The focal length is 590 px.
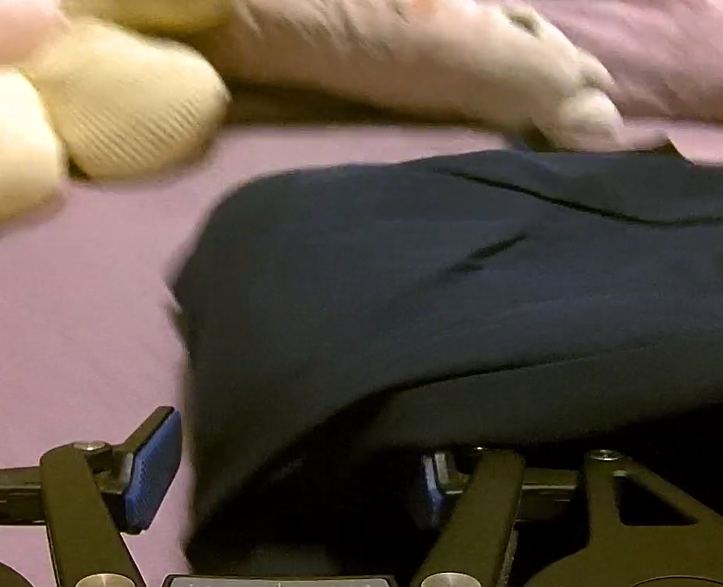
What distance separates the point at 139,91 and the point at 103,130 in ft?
0.147

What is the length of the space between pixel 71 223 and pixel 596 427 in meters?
0.394

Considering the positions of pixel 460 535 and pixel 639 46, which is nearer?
pixel 460 535

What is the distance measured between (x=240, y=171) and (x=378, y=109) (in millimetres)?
196

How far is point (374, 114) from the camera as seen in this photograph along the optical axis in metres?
0.606

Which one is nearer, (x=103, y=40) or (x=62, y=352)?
(x=62, y=352)

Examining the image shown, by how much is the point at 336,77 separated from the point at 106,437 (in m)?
0.433

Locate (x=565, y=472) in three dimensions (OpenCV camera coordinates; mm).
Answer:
(36, 31, 94)

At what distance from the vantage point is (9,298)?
305mm

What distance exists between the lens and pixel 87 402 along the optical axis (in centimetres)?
24.3

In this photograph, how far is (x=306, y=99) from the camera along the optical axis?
22.91 inches

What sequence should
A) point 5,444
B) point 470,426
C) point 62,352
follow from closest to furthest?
point 470,426 → point 5,444 → point 62,352

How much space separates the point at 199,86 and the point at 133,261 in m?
0.197

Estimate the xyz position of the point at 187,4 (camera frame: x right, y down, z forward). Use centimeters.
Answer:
(-14.9, -26.1, 46.5)

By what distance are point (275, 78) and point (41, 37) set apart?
24.0 centimetres

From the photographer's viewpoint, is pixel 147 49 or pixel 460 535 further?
pixel 147 49

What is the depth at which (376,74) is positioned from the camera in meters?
0.545

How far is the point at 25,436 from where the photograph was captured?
21.9 centimetres

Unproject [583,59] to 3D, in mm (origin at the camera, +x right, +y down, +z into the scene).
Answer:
(261, -261, 600)

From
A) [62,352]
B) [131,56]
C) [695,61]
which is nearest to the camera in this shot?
[62,352]

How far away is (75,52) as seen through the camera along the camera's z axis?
45.4cm

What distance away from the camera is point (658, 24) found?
25.13 inches

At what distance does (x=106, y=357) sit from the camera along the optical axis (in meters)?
0.271
